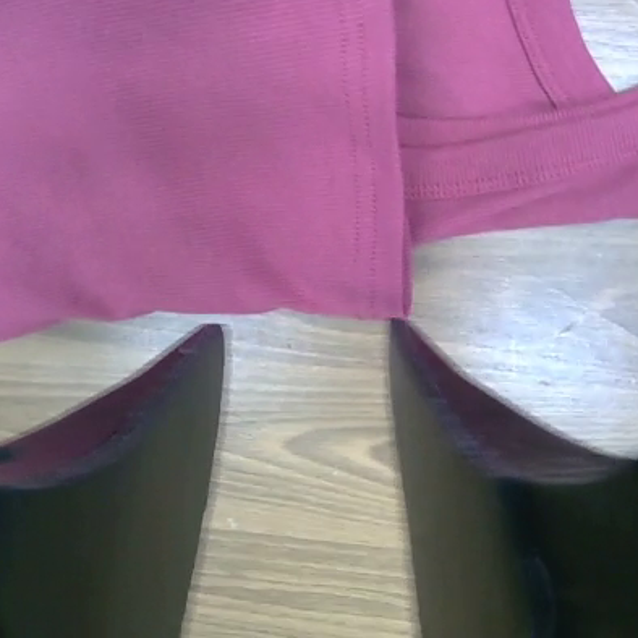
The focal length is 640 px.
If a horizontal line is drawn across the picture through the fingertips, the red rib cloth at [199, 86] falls above it.
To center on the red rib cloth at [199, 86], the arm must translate left.
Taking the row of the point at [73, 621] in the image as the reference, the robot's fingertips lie above it.
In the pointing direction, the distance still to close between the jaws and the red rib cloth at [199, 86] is 98 millimeters.
